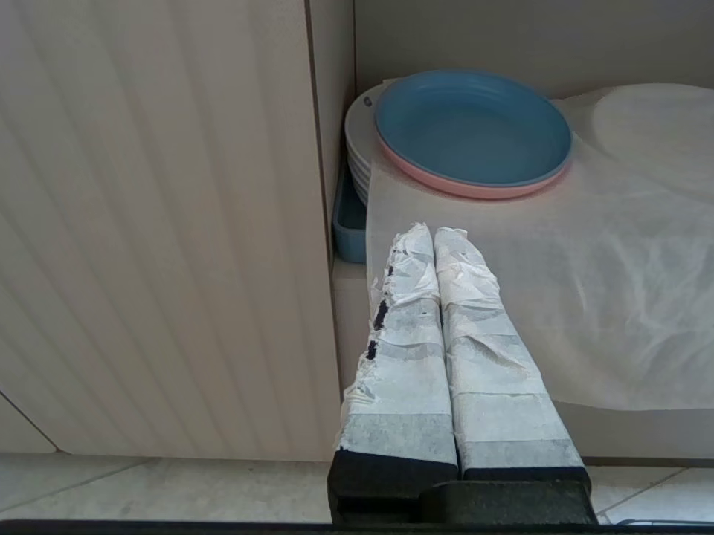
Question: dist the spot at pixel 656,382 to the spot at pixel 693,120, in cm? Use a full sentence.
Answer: The direct distance between the spot at pixel 656,382 and the spot at pixel 693,120 works out to 30.4 cm.

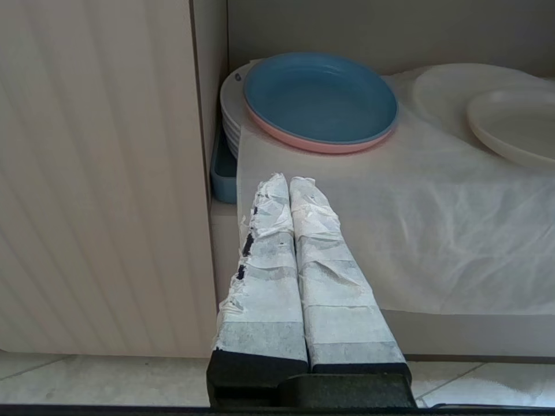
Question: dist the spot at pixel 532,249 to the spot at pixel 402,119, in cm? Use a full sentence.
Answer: The direct distance between the spot at pixel 532,249 and the spot at pixel 402,119 works out to 23.2 cm.

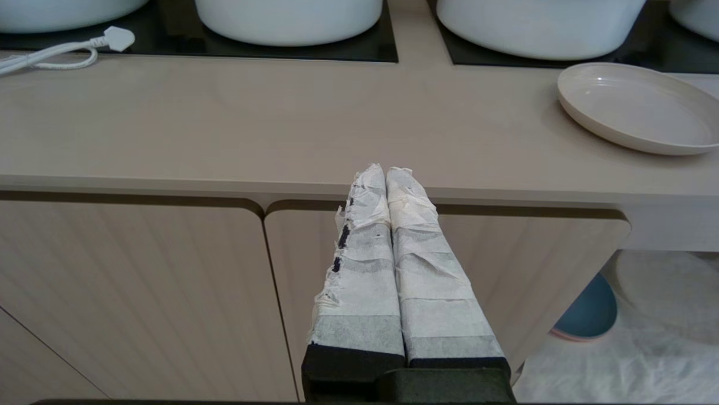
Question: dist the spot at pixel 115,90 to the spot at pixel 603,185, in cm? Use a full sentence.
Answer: The direct distance between the spot at pixel 115,90 and the spot at pixel 603,185 works out to 60.2 cm.

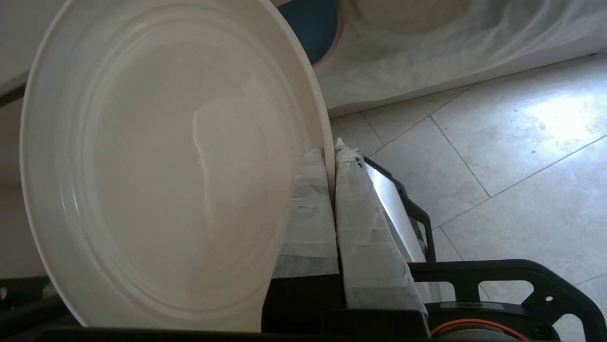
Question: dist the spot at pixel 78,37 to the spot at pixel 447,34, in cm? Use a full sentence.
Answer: The direct distance between the spot at pixel 78,37 and the spot at pixel 447,34 works out to 61.1 cm.

